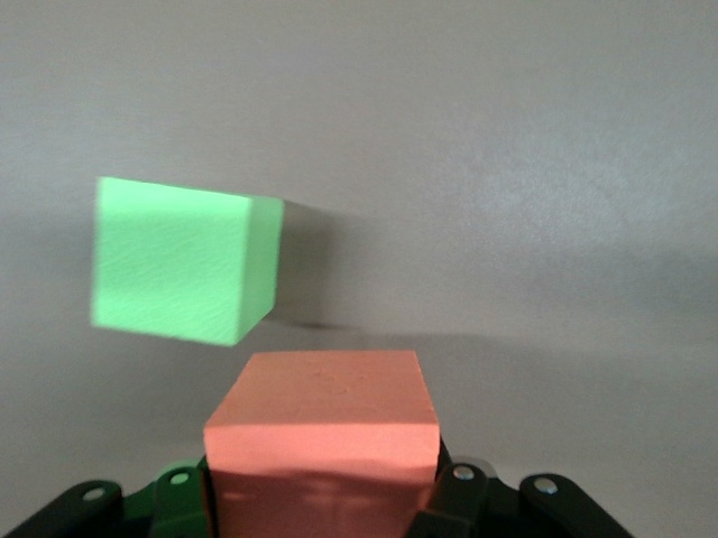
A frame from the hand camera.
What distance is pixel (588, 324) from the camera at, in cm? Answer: 22.8 cm
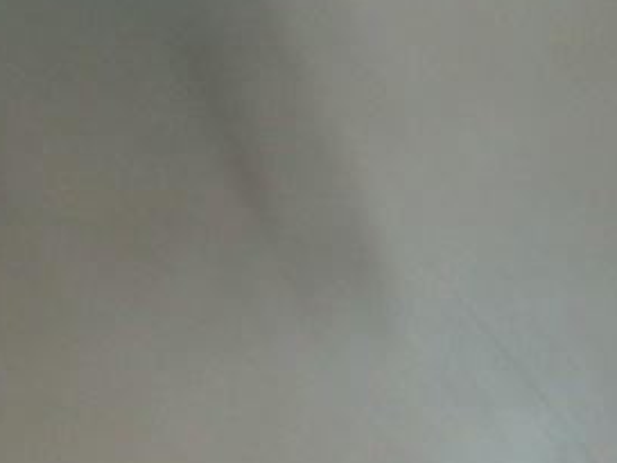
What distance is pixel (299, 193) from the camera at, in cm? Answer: 34.3 cm
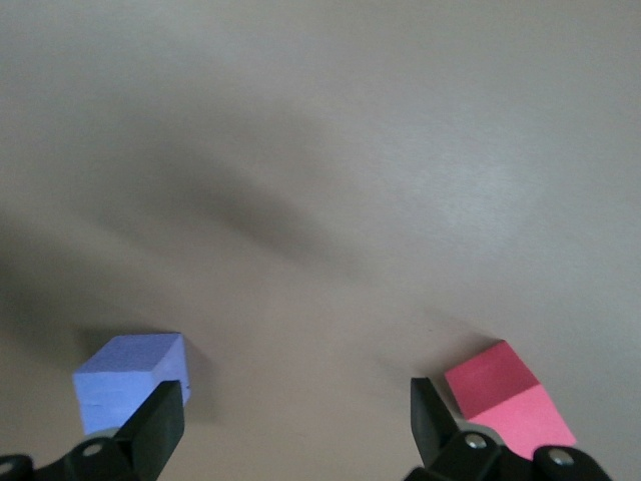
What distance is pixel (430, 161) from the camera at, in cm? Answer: 28.9 cm
